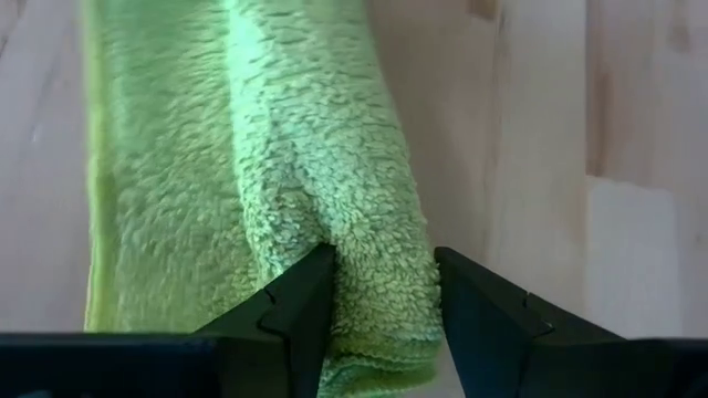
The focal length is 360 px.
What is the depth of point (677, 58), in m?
0.156
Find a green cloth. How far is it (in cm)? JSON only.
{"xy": [249, 169], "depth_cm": 9.4}
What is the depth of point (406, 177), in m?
0.095
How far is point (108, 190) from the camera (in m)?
0.101
